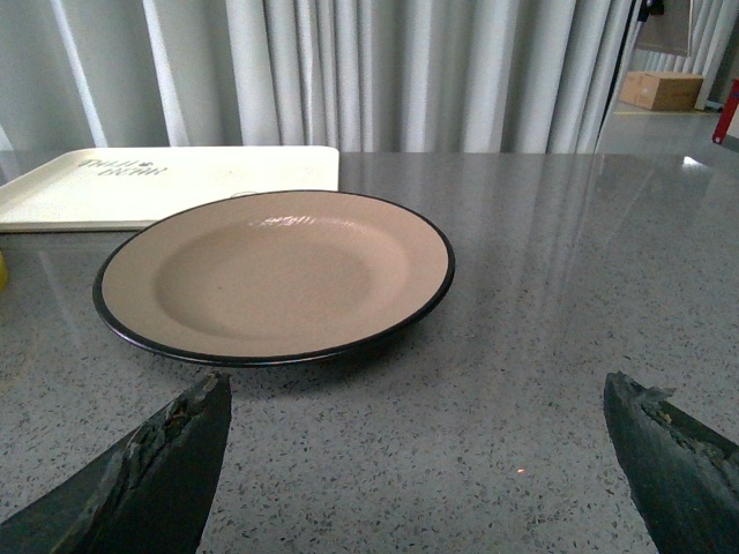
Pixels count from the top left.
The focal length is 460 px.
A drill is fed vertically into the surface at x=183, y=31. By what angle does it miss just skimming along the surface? 1 deg
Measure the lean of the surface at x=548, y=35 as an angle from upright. 4 deg
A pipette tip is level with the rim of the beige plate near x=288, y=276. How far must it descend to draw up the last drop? 3.5 centimeters
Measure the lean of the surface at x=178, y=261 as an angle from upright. 53 deg
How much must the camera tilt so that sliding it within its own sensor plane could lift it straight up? 29 deg
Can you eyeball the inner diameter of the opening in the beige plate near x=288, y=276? 20.4 centimeters
